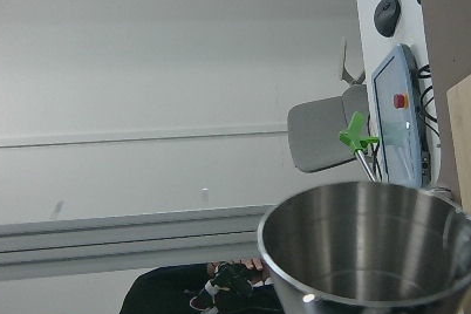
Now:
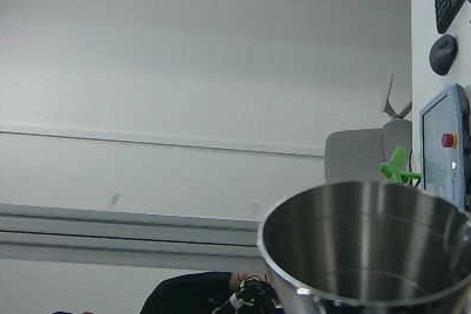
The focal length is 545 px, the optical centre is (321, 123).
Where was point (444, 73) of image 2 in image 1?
[390, 34]
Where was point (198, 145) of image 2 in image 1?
[160, 136]
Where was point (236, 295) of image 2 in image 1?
[210, 282]
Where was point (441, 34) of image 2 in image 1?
out of view
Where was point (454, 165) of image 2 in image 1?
[407, 125]
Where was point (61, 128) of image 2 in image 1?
[15, 135]
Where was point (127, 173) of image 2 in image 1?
[90, 173]
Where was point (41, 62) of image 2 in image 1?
out of view
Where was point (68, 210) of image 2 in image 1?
[11, 221]
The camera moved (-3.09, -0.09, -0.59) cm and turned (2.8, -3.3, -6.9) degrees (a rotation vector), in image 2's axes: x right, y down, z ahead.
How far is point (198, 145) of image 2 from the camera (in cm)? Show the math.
In image 1: (160, 136)
Lens distortion: small
With the camera's turn undone = (160, 136) rotated by (-2.8, 3.3, 6.9) degrees = (191, 145)
Disparity in x = 191 - 198 = -7 px, too small to triangulate
Depth by eye ≈ 257.0 cm
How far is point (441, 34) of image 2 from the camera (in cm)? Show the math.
In image 1: out of view, so can't triangulate
Depth by eye ≈ 126.9 cm
